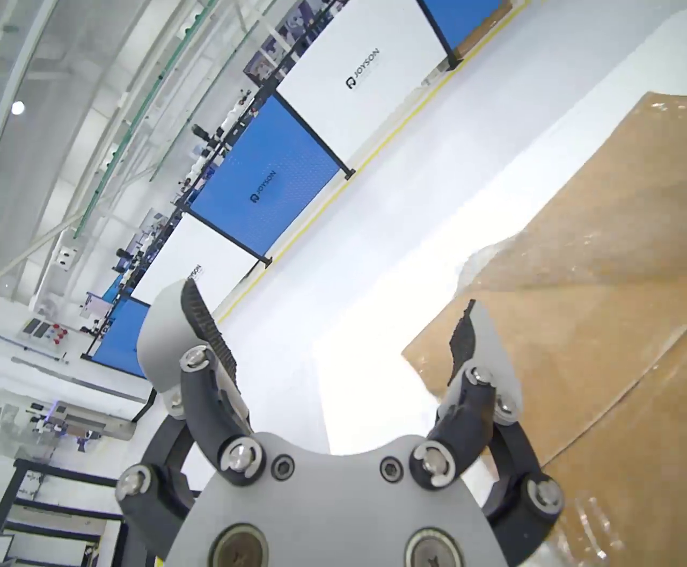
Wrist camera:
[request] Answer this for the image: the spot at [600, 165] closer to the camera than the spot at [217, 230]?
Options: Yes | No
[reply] Yes
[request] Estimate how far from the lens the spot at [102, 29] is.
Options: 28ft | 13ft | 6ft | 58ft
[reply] 13ft
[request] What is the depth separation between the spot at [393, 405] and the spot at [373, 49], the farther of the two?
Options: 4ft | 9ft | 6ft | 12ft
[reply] 6ft
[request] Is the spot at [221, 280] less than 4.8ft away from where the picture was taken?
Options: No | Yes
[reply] No
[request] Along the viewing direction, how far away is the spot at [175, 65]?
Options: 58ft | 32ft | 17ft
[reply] 17ft
